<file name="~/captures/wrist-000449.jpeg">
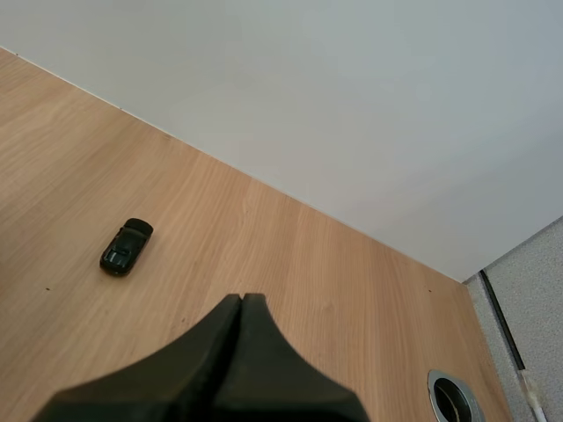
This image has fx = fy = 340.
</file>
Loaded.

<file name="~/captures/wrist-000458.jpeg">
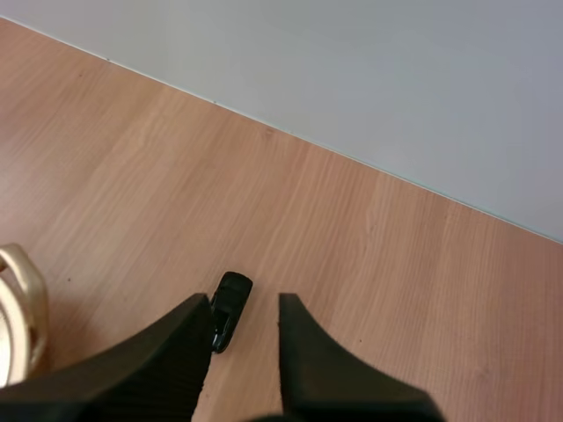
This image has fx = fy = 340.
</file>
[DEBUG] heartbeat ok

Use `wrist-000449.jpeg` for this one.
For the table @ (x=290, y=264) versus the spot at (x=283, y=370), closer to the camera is the spot at (x=283, y=370).
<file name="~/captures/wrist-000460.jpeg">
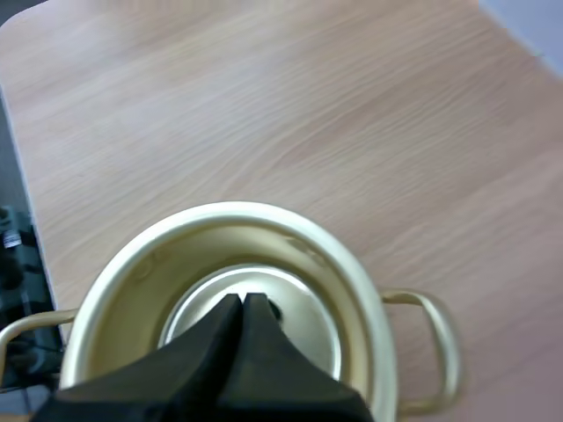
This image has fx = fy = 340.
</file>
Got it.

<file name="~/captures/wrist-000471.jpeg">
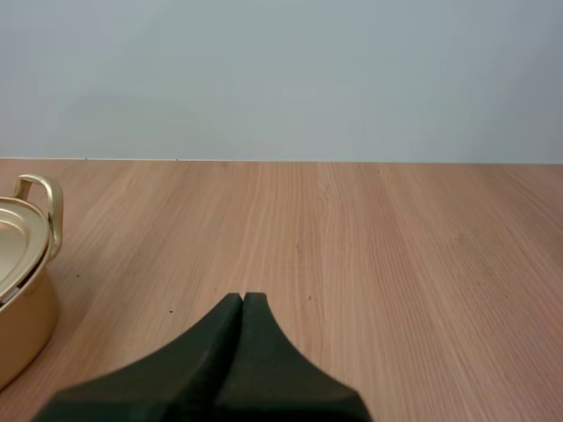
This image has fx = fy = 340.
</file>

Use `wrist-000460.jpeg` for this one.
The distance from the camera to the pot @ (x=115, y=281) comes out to 17.0 cm.
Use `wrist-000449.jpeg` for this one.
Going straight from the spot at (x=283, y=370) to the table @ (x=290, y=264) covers 36.2 cm.
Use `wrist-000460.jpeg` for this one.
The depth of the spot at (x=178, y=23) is 35.2 cm.
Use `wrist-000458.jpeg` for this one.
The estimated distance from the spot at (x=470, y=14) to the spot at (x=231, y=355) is 30.5 cm.
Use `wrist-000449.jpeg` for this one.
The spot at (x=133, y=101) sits 45.7 cm from the camera.
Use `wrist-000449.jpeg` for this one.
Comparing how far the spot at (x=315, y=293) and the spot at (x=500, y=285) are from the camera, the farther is the spot at (x=500, y=285).
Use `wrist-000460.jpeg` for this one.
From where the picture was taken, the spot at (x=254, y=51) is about 32.9 cm away.
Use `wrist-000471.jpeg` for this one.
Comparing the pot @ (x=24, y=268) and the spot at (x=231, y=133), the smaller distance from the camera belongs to the pot @ (x=24, y=268).
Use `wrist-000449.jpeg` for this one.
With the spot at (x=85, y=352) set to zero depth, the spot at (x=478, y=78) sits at 12.4 cm.
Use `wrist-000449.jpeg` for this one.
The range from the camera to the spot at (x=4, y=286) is 26.4 cm.
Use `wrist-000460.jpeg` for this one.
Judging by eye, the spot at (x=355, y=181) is 27.0 cm from the camera.
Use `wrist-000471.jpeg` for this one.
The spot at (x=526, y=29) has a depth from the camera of 38.7 cm.
